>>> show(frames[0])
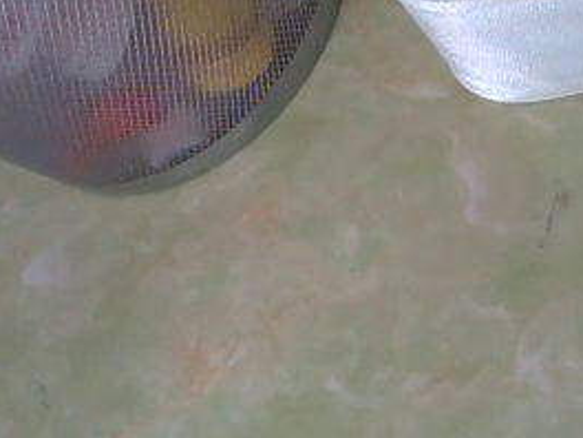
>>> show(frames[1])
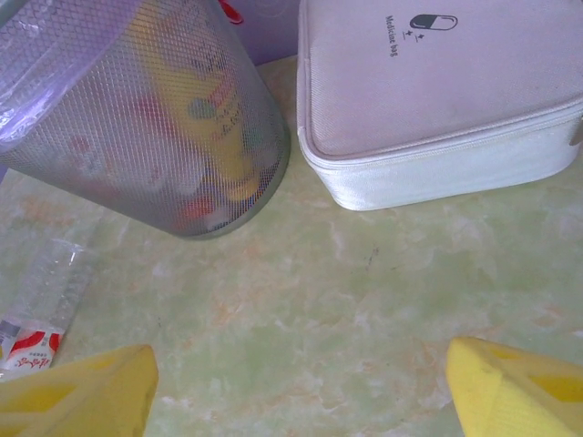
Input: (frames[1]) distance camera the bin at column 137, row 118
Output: approx. 0.243 meters
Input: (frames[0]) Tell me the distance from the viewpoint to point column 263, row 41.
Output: approx. 0.368 meters
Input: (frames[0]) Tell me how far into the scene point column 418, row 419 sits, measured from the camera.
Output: approx. 0.327 meters
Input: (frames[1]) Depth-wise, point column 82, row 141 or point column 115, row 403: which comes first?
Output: point column 115, row 403
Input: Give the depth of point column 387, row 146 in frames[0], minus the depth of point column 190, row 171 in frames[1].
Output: 0.062 meters
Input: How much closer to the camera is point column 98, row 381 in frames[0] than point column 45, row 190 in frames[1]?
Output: 0.209 meters
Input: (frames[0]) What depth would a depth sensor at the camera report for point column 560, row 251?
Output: approx. 0.318 meters
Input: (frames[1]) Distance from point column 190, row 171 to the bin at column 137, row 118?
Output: approx. 0.073 meters
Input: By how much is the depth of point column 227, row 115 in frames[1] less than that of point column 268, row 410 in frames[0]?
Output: 0.061 meters
